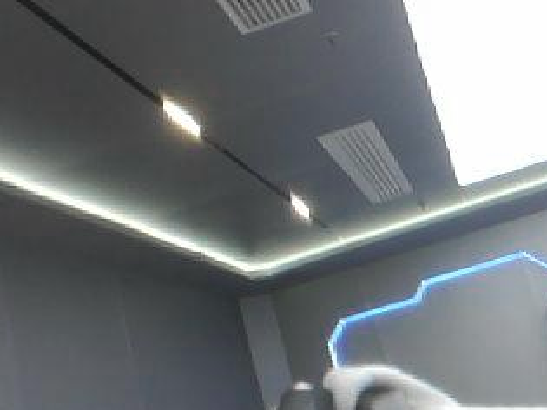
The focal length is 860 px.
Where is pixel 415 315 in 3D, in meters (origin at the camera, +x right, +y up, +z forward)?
(0.979, -0.761, 5.832)

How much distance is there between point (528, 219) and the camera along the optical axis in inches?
229.29

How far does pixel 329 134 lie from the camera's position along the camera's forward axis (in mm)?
3825

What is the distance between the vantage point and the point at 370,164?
435.3cm

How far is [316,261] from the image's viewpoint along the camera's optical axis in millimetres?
5853

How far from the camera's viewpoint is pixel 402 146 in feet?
13.754

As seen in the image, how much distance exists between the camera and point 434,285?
585.3 cm

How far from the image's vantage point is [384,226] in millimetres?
5677

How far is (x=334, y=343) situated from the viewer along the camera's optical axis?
19.430ft

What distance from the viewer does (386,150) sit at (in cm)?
420.3

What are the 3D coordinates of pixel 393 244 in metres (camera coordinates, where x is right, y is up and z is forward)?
(0.821, -0.268, 5.830)
